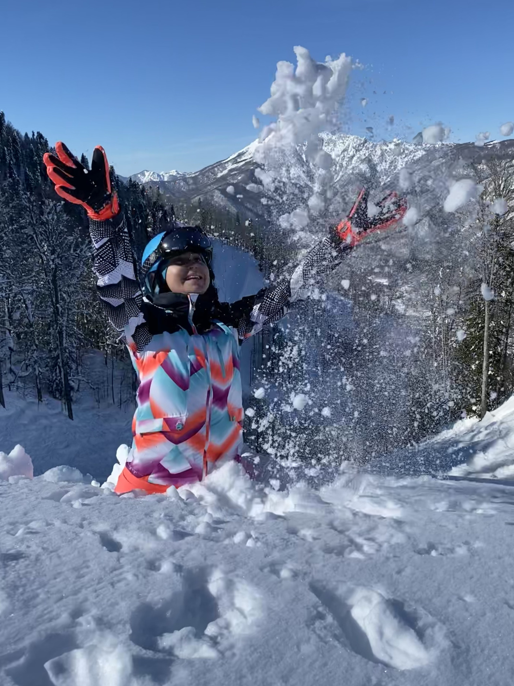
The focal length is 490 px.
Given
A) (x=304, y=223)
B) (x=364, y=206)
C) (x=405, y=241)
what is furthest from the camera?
(x=304, y=223)

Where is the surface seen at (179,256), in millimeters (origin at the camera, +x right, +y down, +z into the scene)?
(-561, -632, 3523)

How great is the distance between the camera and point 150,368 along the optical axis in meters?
3.44

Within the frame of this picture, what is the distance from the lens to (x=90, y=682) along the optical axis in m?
1.30

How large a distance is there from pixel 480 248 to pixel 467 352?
4.85m

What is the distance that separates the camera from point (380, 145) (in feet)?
31.1

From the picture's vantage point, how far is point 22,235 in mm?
22266

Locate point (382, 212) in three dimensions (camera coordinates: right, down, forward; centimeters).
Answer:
(108, -112, 421)

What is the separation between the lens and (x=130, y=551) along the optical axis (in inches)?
78.4

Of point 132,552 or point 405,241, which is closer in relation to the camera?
point 132,552

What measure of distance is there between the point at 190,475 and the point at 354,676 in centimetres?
225

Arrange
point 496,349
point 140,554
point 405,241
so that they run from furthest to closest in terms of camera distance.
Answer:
1. point 405,241
2. point 496,349
3. point 140,554

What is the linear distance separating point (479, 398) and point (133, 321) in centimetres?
1626

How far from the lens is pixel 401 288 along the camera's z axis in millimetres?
22238

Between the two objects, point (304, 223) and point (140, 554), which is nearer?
point (140, 554)

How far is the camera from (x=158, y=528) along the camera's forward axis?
7.21 ft

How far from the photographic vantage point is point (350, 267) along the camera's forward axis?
71.5 ft

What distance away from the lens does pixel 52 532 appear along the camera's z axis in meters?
2.13

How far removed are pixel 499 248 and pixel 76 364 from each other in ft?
69.4

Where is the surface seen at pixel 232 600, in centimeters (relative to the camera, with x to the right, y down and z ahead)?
(-8, 90, 170)

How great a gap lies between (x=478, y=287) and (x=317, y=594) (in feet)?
54.4

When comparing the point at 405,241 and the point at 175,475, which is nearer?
the point at 175,475

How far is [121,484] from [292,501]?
1453 millimetres
